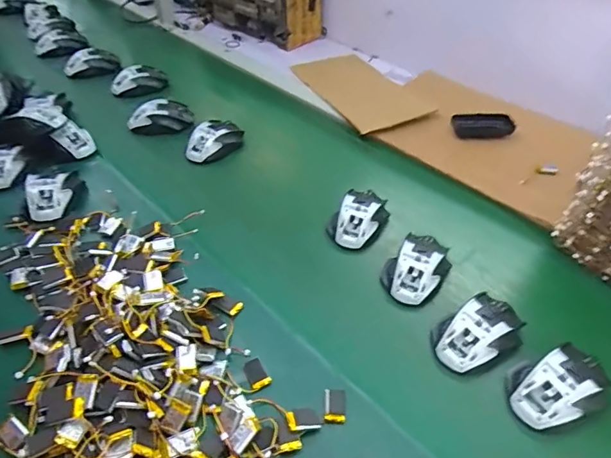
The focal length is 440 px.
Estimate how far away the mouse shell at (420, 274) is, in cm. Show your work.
Edges: (437, 240), (393, 299)
Physical size: about 9.7 cm
Size in pixels = sqrt((437 - 393)^2 + (299 - 240)^2) = 74 px
Distance from the camera = focal length * physical size / size in pixels = 440 * 9.7 / 74 = 57.7 cm
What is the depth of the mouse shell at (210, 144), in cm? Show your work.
Edges: (187, 142), (243, 142)
Physical size: about 10.1 cm
Size in pixels = 243 - 187 = 56 px
Distance from the camera = focal length * physical size / size in pixels = 440 * 10.1 / 56 = 79.4 cm
